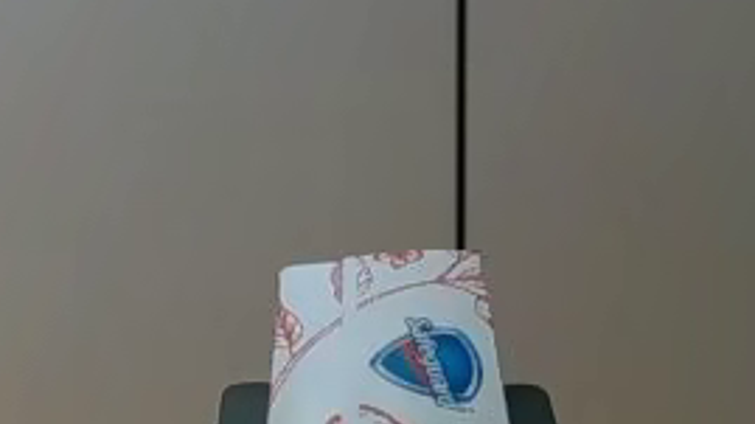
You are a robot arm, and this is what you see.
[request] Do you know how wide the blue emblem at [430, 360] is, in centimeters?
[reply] Approximately 1.5 centimeters.
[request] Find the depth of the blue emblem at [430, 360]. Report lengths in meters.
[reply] Approximately 0.160 meters.
